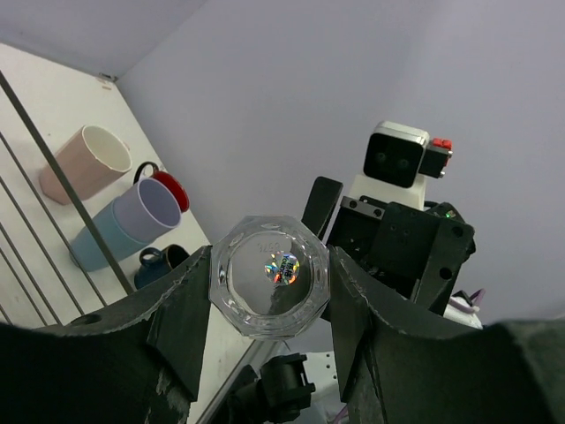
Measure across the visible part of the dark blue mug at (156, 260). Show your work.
Real size ≈ 7.8 cm
Opposite edges: (136, 272), (180, 247)
Size in pixels = sqrt((180 - 136)^2 + (272 - 247)^2) = 51 px
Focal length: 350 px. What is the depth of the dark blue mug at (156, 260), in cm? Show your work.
Distance = focal length * real size / size in pixels = 350 * 7.8 / 51 = 53.5 cm
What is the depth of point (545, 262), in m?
0.72
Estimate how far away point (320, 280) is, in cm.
13.9
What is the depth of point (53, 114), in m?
0.60
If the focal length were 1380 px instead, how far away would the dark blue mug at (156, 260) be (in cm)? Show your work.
Distance = focal length * real size / size in pixels = 1380 * 7.8 / 51 = 211.1 cm
